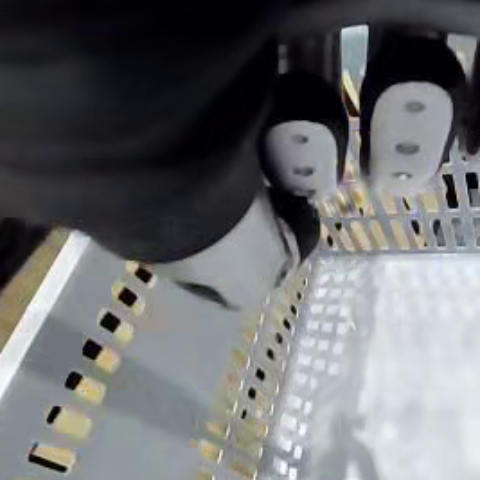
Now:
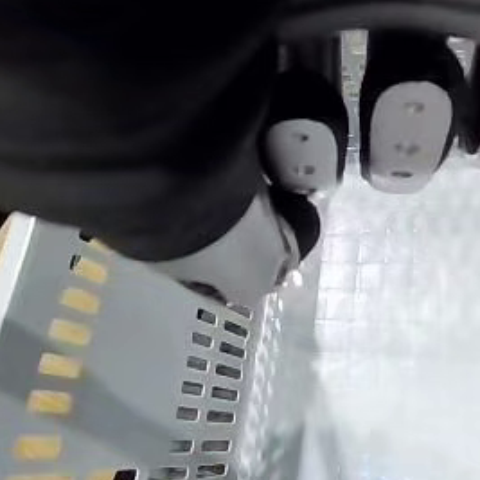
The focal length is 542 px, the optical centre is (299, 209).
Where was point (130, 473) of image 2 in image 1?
out of view
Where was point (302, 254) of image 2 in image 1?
on the gripper
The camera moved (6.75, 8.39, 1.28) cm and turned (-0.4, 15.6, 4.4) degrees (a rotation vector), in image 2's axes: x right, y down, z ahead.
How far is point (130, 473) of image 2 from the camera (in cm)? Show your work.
In image 1: out of view, so can't triangulate
Depth by eye ≈ 25.1 cm
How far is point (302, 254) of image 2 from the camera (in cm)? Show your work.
In image 1: it moves with the camera, so can't triangulate
Depth by eye ≈ 12.8 cm
